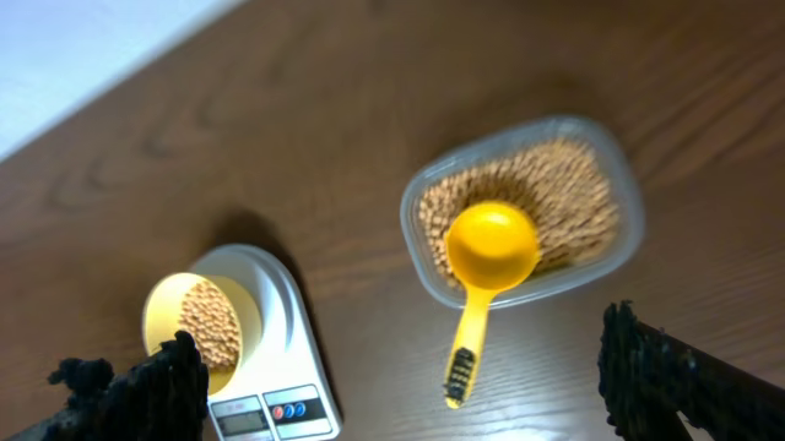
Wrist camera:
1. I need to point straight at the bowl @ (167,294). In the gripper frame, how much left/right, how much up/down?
222 mm left / 162 mm down
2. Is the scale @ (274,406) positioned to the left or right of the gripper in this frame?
left
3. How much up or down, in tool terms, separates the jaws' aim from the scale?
283 mm down
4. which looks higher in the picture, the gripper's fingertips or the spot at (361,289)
the spot at (361,289)
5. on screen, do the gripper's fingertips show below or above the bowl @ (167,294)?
below
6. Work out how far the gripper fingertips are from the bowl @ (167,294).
374 mm
